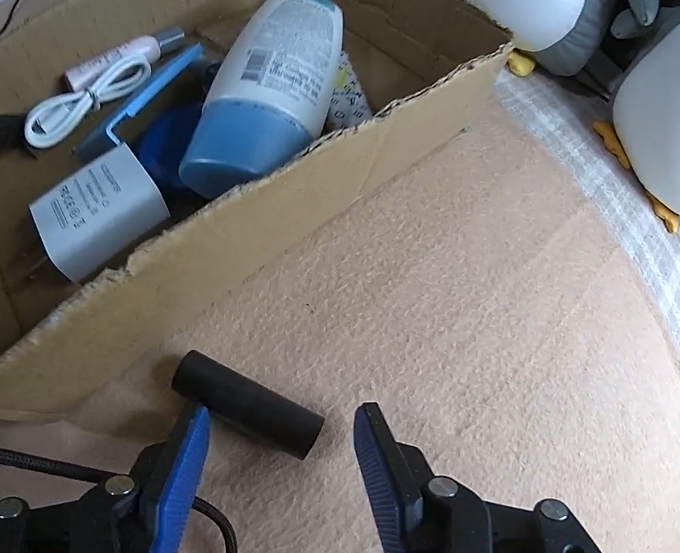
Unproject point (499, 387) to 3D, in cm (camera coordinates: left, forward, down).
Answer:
(-6.8, 14.8, 4.4)

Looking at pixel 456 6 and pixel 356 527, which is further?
pixel 456 6

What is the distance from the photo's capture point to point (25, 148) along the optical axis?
14.6cm

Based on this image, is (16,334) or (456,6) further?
(456,6)

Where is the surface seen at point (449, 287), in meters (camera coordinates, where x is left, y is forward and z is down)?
(-0.047, 0.161, 0.004)

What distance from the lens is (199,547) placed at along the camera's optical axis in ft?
0.346

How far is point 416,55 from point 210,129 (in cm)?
14.4

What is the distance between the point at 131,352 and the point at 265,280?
5.7cm

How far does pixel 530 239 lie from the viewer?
0.593 ft

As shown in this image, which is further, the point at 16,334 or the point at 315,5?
the point at 315,5

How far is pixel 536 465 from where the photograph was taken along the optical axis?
5.45 inches

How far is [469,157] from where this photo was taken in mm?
193

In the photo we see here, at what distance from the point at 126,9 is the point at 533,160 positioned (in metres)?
0.248

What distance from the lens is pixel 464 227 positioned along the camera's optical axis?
17.4cm

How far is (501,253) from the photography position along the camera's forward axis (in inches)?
6.83

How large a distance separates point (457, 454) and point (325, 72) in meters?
0.162

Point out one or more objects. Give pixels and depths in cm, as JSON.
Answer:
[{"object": "tabletop", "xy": [498, 354], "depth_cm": 15.4}, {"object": "black cylinder", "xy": [247, 404], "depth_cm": 11.6}]

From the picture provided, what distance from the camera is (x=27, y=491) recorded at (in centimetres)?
9.7
